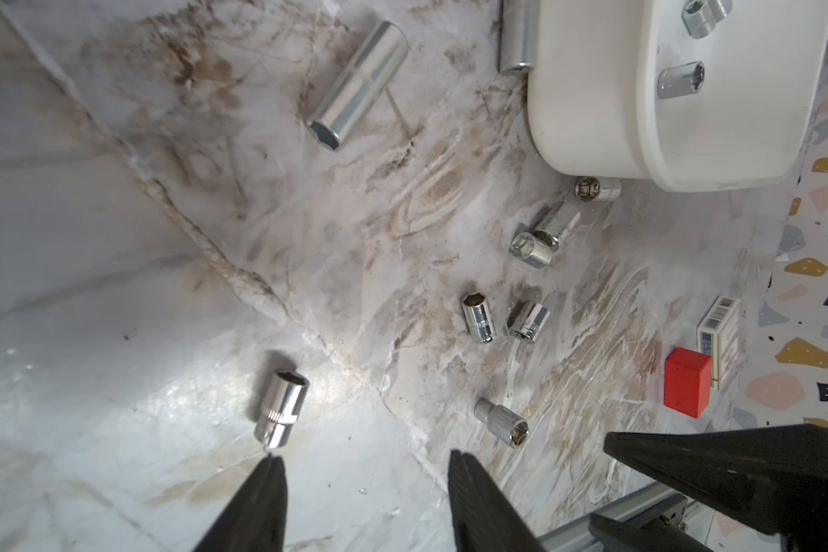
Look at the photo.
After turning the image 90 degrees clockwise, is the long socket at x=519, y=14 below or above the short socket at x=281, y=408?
Below
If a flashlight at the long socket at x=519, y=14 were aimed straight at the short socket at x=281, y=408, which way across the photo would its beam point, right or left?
Left
